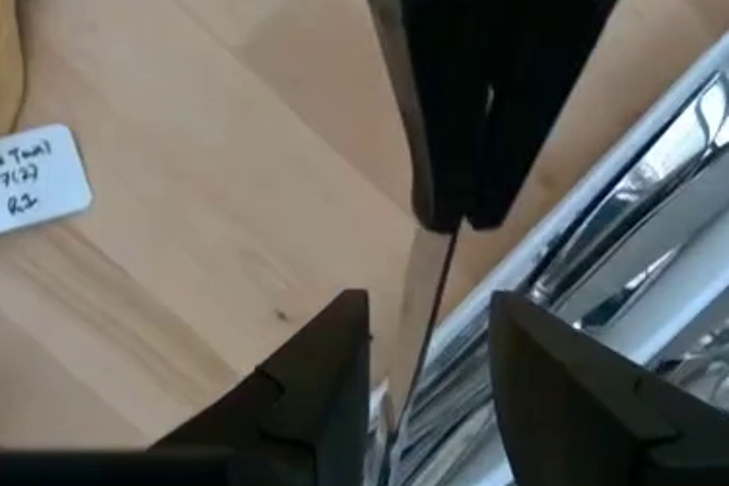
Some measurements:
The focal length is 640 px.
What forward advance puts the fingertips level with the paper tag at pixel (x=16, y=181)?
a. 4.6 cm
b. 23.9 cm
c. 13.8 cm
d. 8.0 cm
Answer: c.
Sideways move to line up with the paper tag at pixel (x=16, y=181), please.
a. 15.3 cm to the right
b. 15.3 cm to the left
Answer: b.
